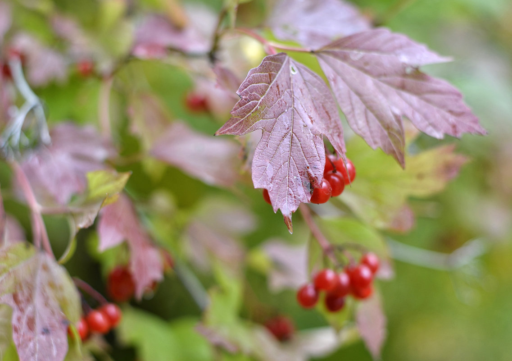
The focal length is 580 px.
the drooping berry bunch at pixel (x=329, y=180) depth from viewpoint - 23.1 cm.
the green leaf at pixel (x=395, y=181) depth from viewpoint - 28.8 cm.
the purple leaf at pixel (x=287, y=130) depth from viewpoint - 21.6 cm.
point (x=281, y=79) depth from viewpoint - 22.3 cm.
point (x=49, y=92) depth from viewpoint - 41.5 cm.
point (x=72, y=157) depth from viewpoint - 31.4 cm.
